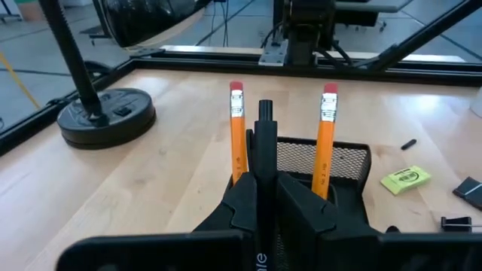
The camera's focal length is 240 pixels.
Q: Relative to the gripper, where exactly is the orange pencil at (328, 104): left/right, above/below, ahead/behind? [mm] No need to be exact. Say it as you would aloud.
A: Right thirty-two millimetres, up thirty millimetres and forward twenty-three millimetres
